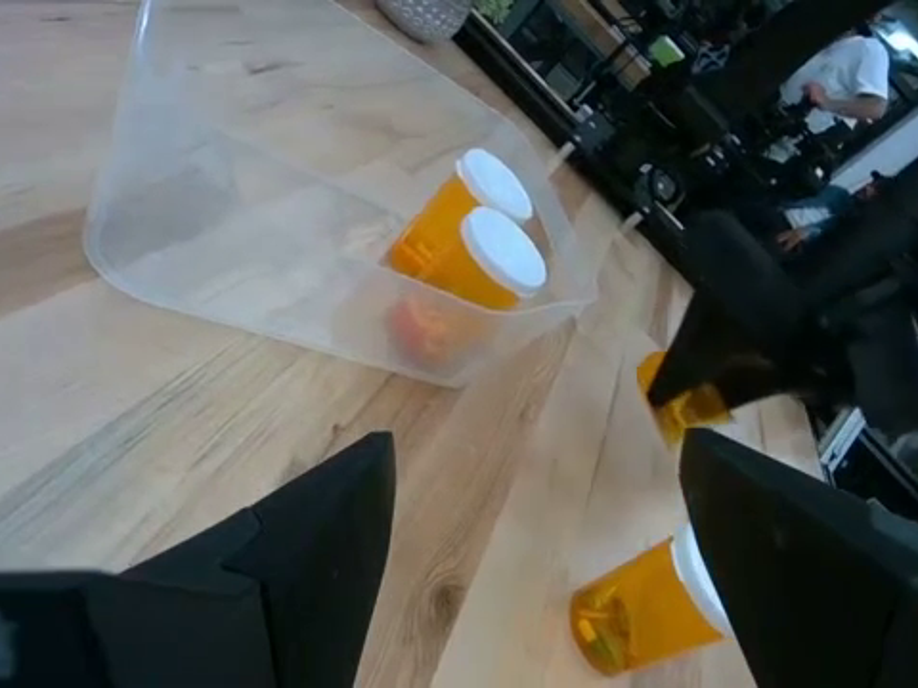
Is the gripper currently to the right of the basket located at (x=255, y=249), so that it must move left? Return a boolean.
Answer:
true
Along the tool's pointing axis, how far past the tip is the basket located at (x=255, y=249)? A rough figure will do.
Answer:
4 in
